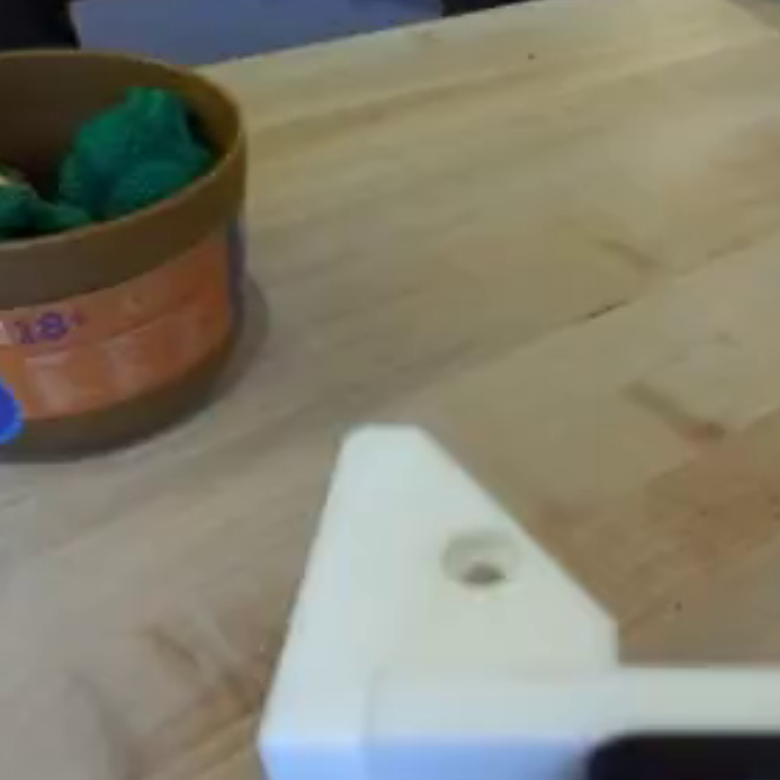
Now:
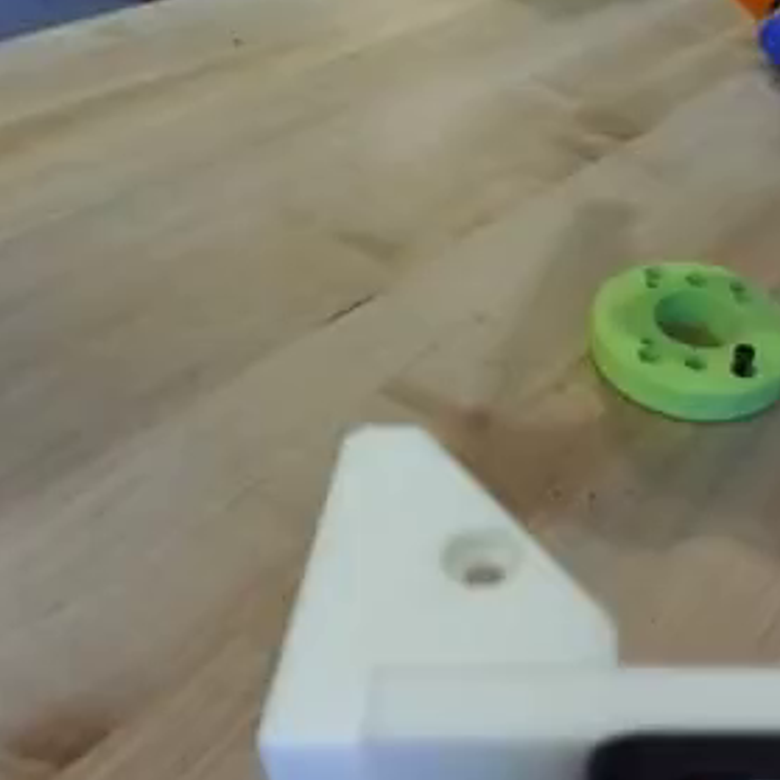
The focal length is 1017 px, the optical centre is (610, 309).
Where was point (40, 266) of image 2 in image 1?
[345, 238]
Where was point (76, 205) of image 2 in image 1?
[380, 188]
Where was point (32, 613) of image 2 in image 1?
[307, 533]
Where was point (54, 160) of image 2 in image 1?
[366, 147]
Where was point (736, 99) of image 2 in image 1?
out of view
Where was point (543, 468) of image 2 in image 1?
[768, 487]
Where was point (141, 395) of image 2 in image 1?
[415, 361]
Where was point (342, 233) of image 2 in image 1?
[604, 240]
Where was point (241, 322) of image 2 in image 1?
[507, 309]
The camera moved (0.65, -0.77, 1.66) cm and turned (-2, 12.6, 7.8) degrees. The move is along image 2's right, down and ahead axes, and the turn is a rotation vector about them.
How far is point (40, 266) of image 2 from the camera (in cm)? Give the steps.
In image 1: (345, 238)
Lens distortion: small
Corrected for the turn = (345, 238) rotated by (2, -12.6, -7.8) degrees = (76, 250)
Parallax in x = 76 - 40 = 36 px
Pixels from centre = 76 - 610 = -534 px
Depth = (focal length * move right - pixels from centre * move ahead) / parallax = (1017 * 0.65 - (-534) * 1.66) / 36 = (661.05 - (-886.44)) / 36 = 1547.49 / 36 = 43.0 cm
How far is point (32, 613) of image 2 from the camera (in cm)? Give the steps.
In image 1: (307, 533)
Lens distortion: small
Corrected for the turn = (307, 533) rotated by (2, -12.6, -7.8) degrees = (82, 573)
Parallax in x = 82 - 32 = 50 px
Pixels from centre = 82 - 610 = -528 px
Depth = (focal length * move right - pixels from centre * move ahead) / parallax = (1017 * 0.65 - (-528) * 1.66) / 50 = (661.05 - (-876.48)) / 50 = 1537.53 / 50 = 30.8 cm
